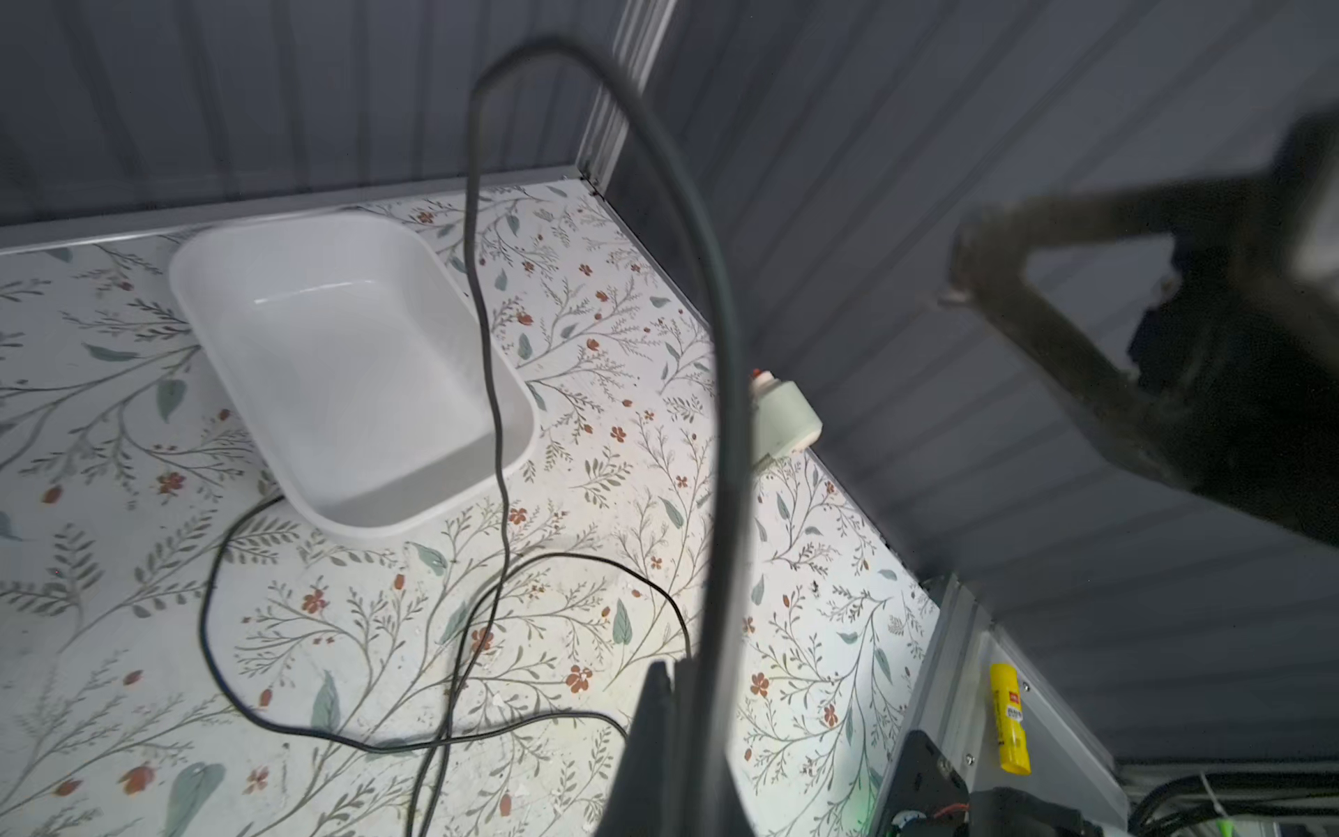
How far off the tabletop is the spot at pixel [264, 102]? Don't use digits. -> seven centimetres
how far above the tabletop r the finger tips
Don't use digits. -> twenty-eight centimetres
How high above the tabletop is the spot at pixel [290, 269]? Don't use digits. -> three centimetres
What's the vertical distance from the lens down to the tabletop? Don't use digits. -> thirty-eight centimetres
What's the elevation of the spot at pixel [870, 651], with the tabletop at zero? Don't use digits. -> zero centimetres
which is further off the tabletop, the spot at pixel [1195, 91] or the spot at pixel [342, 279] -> the spot at pixel [1195, 91]
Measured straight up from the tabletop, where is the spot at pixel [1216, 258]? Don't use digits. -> thirty-seven centimetres
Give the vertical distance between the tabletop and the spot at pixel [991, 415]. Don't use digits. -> sixteen centimetres
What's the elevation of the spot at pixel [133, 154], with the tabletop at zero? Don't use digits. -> three centimetres
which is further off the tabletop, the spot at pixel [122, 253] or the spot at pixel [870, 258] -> the spot at pixel [870, 258]
